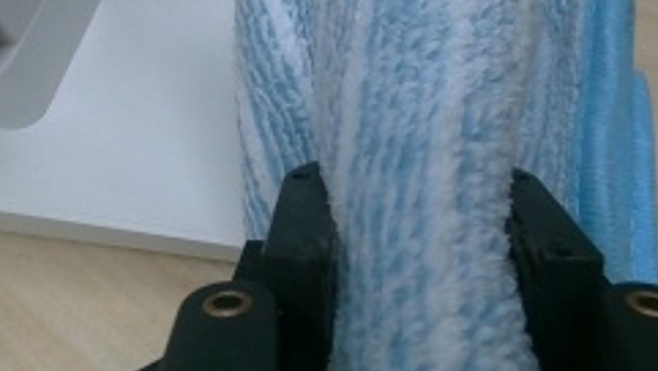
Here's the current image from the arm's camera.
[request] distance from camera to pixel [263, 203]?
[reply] 0.106 m.
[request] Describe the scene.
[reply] A black gripper holds a fluffy, striped blue and white cloth between its two fingers. Plainer bright blue fabric is visible on the right, and a flat white or silvery object lies on the left. Everything appears to be over a light wood-look surface.
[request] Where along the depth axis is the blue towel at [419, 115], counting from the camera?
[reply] 0.078 m.
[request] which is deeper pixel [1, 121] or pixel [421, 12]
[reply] Pixel [1, 121].
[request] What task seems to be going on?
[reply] A gripper seems to be grasping a fluffy blue and white cloth, perhaps to move it.
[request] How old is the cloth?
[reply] Can't tell from the photo.
